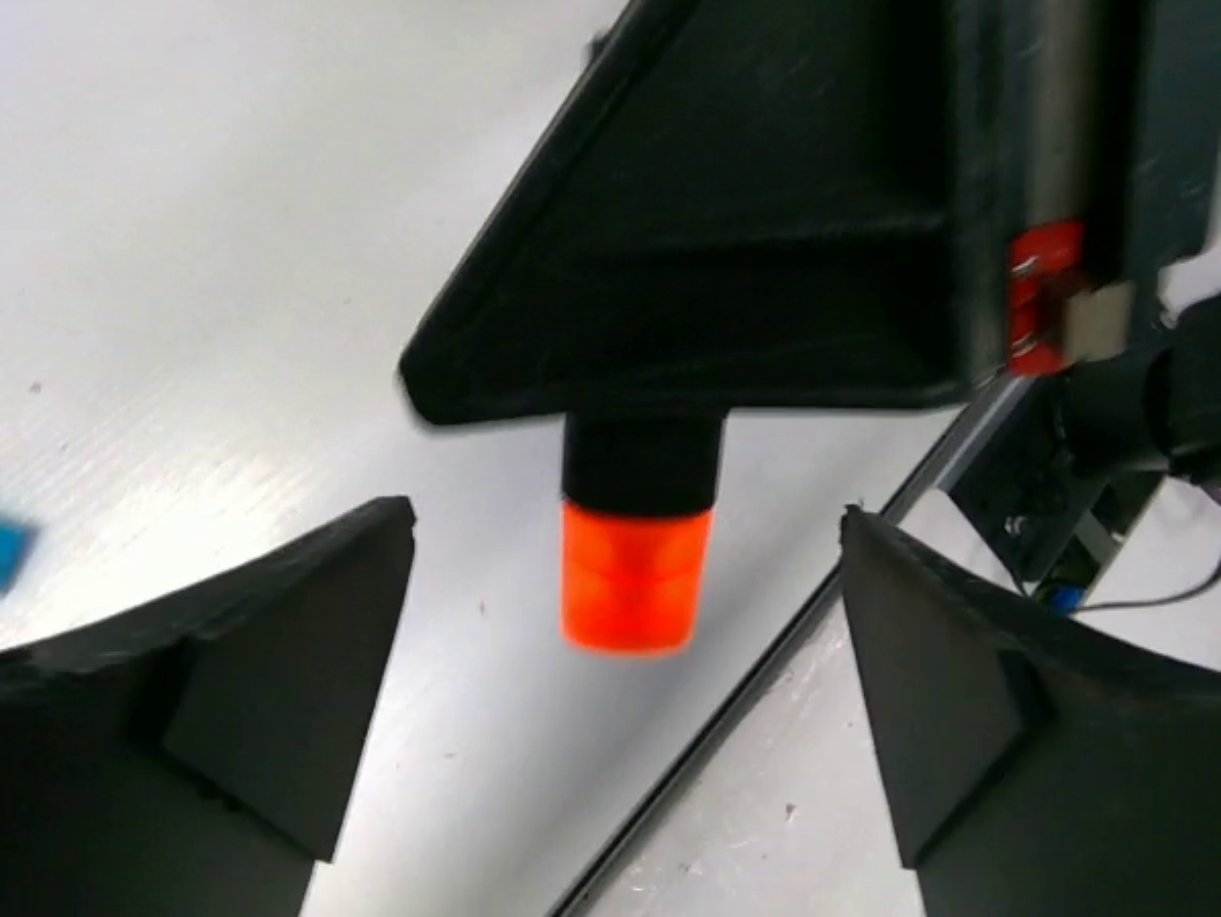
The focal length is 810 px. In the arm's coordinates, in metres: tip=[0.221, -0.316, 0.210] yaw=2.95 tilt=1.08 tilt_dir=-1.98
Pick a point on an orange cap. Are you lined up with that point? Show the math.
Orange cap: pixel (640, 572)
Where the gripper would land if lowered straight down: (620, 523)
Offset right in the picture ≈ 0.000 m
Offset up in the picture ≈ -0.008 m
Picture right, in the arm's axes = (cos(yaw), sin(yaw)) = (cos(2.95), sin(2.95)) = (-0.982, 0.190)
Picture up, in the arm's axes = (-sin(yaw), cos(yaw)) = (-0.190, -0.982)
Move = offset right × picture right + offset up × picture up = 0.000 × (-0.982, 0.190) + (-0.008) × (-0.190, -0.982) = (0.002, 0.008) m
Goal = tip + move = (0.221, -0.316) + (0.002, 0.008) = (0.223, -0.308) m
Length of the move = √(0.002² + 0.008²) = 0.008 m
Lined up (within 0.02 m)? 0.008 < 0.02, so yes
